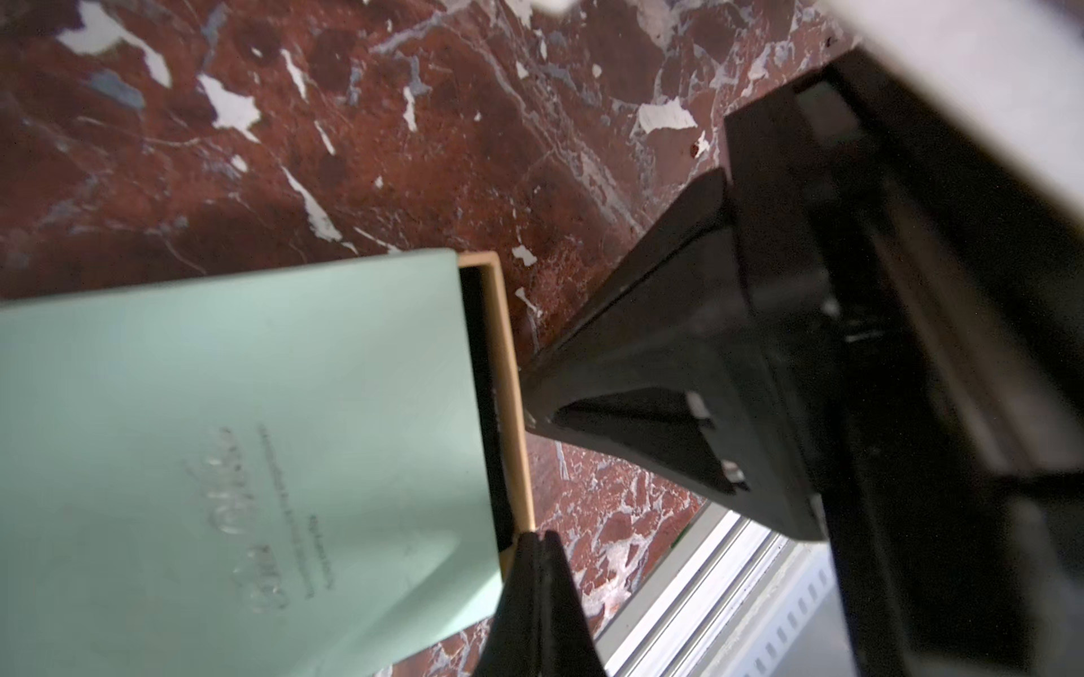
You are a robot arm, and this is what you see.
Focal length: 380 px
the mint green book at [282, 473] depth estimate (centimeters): 7.5
